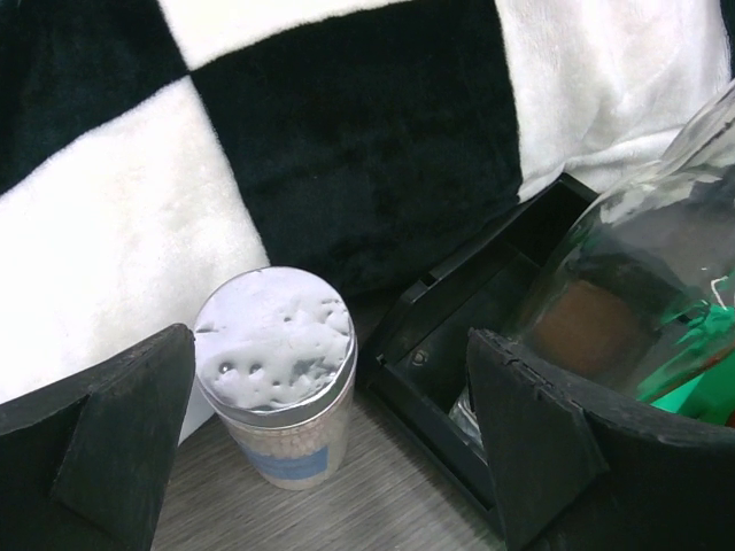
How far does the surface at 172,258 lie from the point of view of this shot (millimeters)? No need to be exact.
206 mm

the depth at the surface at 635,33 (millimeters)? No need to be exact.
268 mm

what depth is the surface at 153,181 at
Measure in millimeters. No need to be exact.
195 mm

